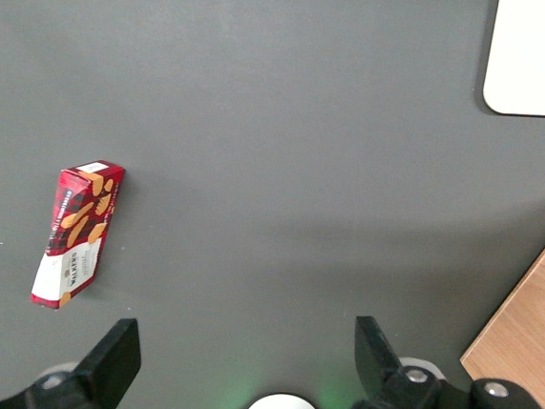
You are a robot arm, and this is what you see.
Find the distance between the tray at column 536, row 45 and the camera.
51.6 centimetres
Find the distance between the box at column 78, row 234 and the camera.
53.8 centimetres
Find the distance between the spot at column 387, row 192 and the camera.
57.6 centimetres
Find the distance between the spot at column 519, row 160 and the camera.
55.7 centimetres
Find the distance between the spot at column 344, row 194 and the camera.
57.9 centimetres
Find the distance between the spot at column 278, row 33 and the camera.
52.7 centimetres
